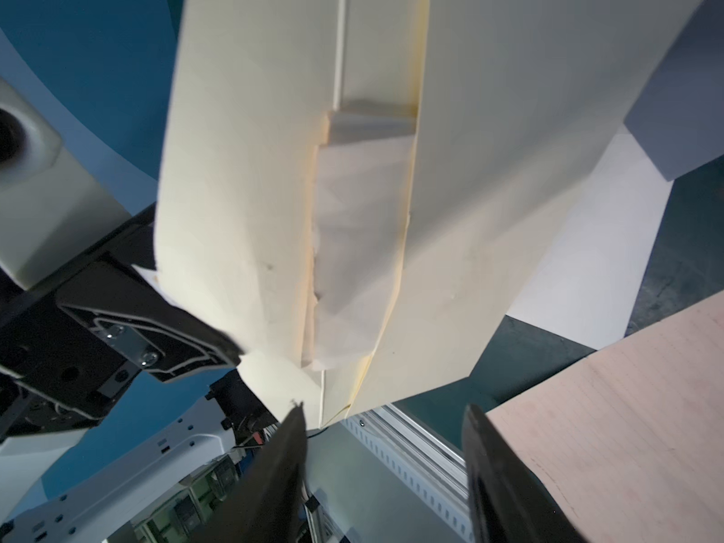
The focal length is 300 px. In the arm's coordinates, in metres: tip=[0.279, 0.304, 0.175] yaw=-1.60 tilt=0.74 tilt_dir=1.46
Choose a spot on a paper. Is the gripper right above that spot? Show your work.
Paper: at (578, 295)
Going straight down, the gripper lands at: (546, 257)
Gap right in the picture ≈ 0.024 m
Gap up in the picture ≈ -0.019 m
Picture right, in the arm's axes = (cos(yaw), sin(yaw)) = (cos(-1.60), sin(-1.60)) = (-0.029, -1.000)
Picture up, in the arm's axes = (-sin(yaw), cos(yaw)) = (1.000, -0.029)
Move = gap right × picture right + gap up × picture up = 0.024 × (-0.029, -1.000) + (-0.019) × (1.000, -0.029) = (-0.020, -0.023) m
Goal = tip + move = (0.279, 0.304) + (-0.020, -0.023) = (0.259, 0.281) m
Distance to move = √((-0.020)² + (-0.023)²) = 0.030 m
Lined up (within 0.02 m)? 0.030 ≥ 0.02, so no
